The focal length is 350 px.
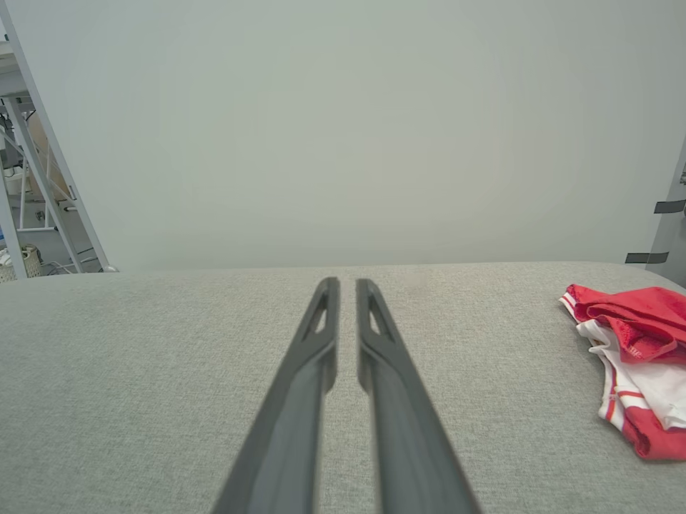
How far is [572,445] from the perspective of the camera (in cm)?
23.2

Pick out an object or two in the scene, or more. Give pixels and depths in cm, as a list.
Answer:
- garment [679,358]: 25.9 cm

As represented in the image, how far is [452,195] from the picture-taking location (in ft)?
2.093

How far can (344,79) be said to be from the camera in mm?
585

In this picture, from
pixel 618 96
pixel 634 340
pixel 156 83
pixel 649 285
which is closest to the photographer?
pixel 634 340

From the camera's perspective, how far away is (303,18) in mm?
555

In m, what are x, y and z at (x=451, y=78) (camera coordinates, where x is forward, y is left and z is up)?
(0.554, -0.172, 0.282)

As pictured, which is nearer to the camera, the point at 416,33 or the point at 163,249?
the point at 416,33

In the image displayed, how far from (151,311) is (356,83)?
1.544 feet

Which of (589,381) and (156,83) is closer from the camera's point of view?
(589,381)

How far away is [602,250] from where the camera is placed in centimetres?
62.7

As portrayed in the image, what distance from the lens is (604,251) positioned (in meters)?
0.628

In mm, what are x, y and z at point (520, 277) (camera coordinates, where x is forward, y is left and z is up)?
(447, -224, -26)

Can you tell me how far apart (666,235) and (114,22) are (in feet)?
3.452

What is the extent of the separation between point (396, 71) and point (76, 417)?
0.604 meters

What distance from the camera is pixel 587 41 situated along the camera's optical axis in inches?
19.49

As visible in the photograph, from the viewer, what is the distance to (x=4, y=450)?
25.8 centimetres

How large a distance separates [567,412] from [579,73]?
503 mm
